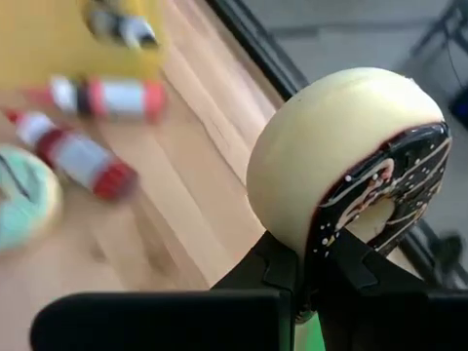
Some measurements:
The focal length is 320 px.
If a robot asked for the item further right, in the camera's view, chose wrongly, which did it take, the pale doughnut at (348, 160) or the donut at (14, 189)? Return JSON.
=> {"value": "the donut"}
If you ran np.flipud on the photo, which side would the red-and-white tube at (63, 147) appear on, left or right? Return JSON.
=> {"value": "left"}
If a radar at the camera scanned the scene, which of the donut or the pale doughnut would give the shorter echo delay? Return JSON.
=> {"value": "the pale doughnut"}
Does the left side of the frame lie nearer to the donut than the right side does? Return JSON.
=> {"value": "yes"}
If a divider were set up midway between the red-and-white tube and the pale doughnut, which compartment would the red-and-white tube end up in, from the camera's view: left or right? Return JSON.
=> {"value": "left"}
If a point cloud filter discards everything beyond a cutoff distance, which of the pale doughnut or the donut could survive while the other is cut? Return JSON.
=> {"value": "the pale doughnut"}
